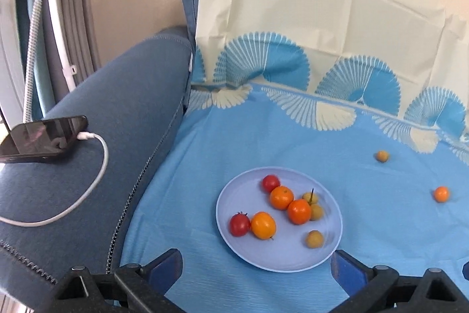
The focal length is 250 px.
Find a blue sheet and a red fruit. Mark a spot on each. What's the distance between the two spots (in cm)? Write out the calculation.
Blue sheet: at (394, 224), depth ~ 40.2 cm
Red fruit: at (240, 223), depth ~ 34.4 cm
Gap in the image plane ~ 27.6 cm
Depth gap = 40.2 - 34.4 = 5.8 cm
Straight-line distance = sqrt(gap in the image plane**2 + depth gap**2) = sqrt(27.6**2 + 5.8**2) = 28.2 cm
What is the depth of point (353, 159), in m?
0.505
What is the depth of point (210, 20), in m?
0.498
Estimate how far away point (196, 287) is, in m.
0.293
